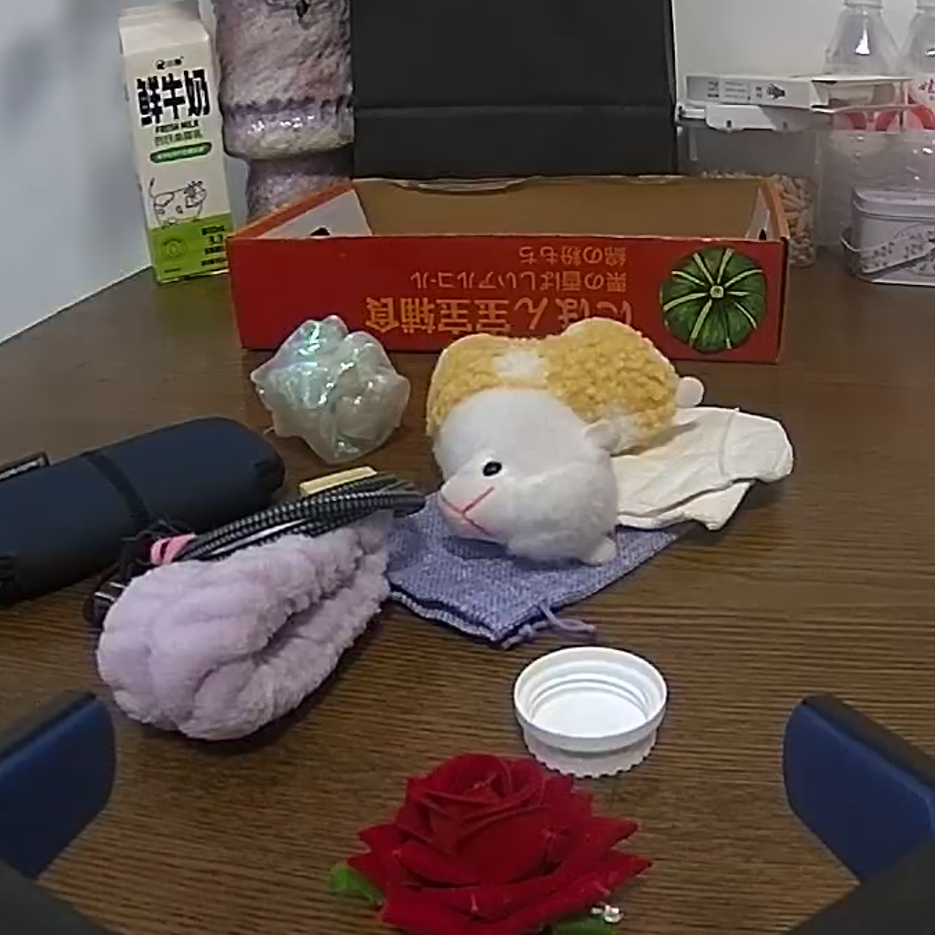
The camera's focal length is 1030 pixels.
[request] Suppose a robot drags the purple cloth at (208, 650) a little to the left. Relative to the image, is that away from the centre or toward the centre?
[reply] Away from the centre.
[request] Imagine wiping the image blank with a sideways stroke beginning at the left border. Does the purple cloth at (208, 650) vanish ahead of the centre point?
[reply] Yes.
